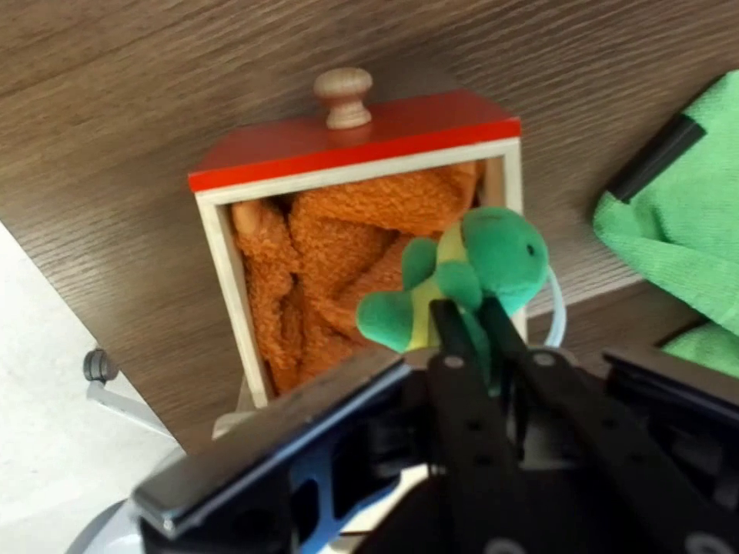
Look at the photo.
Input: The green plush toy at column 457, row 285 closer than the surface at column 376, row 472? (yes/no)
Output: no
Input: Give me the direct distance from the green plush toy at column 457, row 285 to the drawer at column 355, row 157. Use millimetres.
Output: 58 millimetres
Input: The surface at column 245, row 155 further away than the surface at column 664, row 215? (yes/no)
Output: no
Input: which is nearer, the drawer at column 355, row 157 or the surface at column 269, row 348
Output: the drawer at column 355, row 157
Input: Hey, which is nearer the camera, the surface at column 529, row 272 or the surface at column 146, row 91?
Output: the surface at column 529, row 272
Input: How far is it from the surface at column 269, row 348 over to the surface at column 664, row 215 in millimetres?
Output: 211 millimetres
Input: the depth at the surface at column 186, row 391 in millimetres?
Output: 358 millimetres
